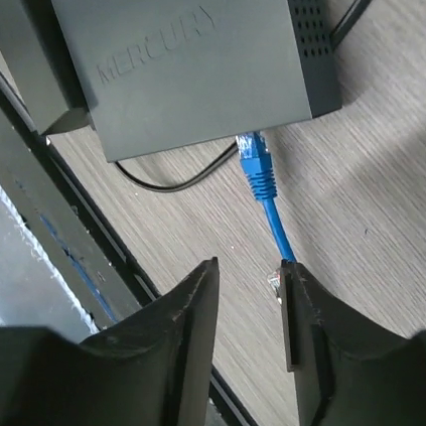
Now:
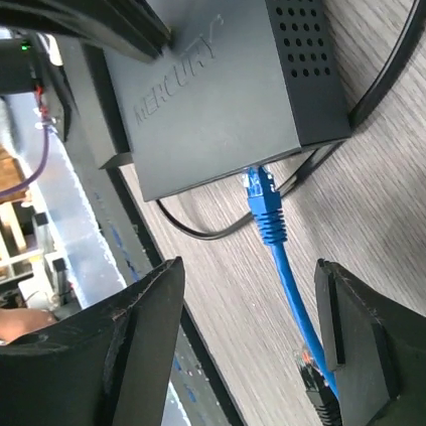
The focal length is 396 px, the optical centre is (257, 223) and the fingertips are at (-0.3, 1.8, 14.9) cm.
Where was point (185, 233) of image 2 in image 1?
[148, 189]
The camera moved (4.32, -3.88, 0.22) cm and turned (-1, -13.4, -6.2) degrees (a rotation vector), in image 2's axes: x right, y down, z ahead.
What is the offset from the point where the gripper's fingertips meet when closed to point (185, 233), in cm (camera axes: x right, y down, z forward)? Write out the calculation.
Match in image 1: (148, 189)
Lens distortion: small
Without the rotation = (148, 189) rotated by (1, 13.4, 6.2) degrees = (247, 177)
Disparity in x = 247 - 185 = 62 px
Pixels from centre = 247 - 257 = -10 px
Depth = (focal length * move right - pixels from centre * move ahead) / disparity = (396 * 4.32 - (-10) * 0.22) / 62 = (1710.72 - (-2.2)) / 62 = 1712.92 / 62 = 27.6 cm
Right of the camera = (x - centre x) * depth / focal length = (185 - 257) * 27.6 / 396 = -5.0 cm
Down from the camera = (y - centre y) * depth / focal length = (233 - 223) * 27.6 / 396 = 0.7 cm
From the fingertips = (right, down, depth) - fingertips = (-5.0, 0.7, 27.6) - (-0.3, 1.8, 14.9) = (-4.7, -1.1, 12.7) cm
Is that point where the fingertips would close? no
